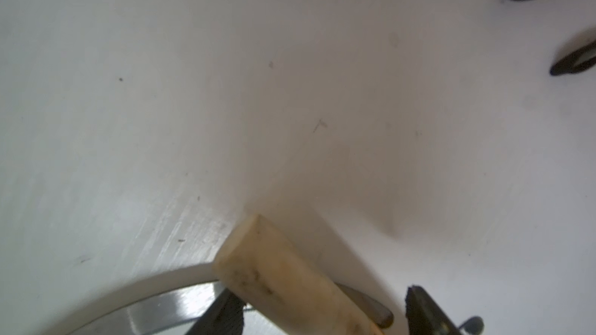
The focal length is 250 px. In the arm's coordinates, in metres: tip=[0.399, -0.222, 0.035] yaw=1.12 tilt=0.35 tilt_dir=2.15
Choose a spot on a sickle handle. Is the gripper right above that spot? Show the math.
Sickle handle: at (273, 268)
Spot straight below the gripper: (325, 299)
Gap right in the image ≈ -0.018 m
Gap up in the image ≈ 0.020 m
Image right, in the arm's axes = (cos(yaw), sin(yaw)) = (cos(1.12), sin(1.12)) = (0.436, 0.900)
Image up, in the arm's axes = (-sin(yaw), cos(yaw)) = (-0.900, 0.436)
Move = gap right × image right + gap up × image up = -0.018 × (0.436, 0.900) + 0.020 × (-0.900, 0.436) = (-0.026, -0.007) m
Goal = tip + move = (0.399, -0.222) + (-0.026, -0.007) = (0.373, -0.229) m
Distance to move = √((-0.026)² + (-0.007)²) = 0.027 m
Lined up (within 0.02 m)? 0.027 ≥ 0.02, so no
